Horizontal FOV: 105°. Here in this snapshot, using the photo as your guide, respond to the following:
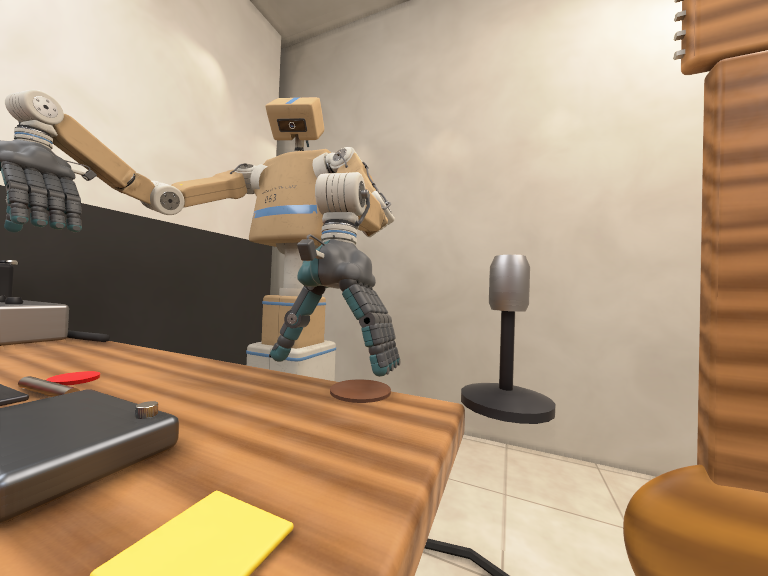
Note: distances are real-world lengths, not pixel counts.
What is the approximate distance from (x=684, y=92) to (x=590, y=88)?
0.422 meters

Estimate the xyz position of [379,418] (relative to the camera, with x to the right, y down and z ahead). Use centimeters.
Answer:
(-0.5, 15.4, 34.8)

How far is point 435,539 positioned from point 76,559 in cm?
124.6

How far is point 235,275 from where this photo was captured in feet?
6.966

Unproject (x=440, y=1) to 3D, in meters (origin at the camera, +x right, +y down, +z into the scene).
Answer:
(0.390, -1.975, 2.037)

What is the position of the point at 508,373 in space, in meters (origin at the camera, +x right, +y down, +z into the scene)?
(0.168, 0.116, 0.399)

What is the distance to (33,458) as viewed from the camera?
195 mm

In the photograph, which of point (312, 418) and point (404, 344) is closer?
point (312, 418)

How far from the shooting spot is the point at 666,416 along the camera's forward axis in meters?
1.501

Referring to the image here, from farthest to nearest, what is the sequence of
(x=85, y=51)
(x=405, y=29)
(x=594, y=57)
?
(x=405, y=29), (x=594, y=57), (x=85, y=51)

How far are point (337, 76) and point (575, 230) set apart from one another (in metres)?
2.105

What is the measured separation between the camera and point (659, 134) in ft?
5.071

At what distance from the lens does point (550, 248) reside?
1728 mm

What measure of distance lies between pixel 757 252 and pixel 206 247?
2257mm

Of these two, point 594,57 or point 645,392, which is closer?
point 645,392

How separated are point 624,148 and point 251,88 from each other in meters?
2.484

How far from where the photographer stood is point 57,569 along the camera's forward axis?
0.497ft

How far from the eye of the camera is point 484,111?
189.9 cm

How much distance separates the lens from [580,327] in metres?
1.658

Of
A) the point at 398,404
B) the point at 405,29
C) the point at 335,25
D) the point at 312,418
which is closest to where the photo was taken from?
the point at 312,418

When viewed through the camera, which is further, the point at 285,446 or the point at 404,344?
the point at 404,344

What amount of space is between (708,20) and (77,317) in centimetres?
215.7

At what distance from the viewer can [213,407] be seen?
0.362 metres
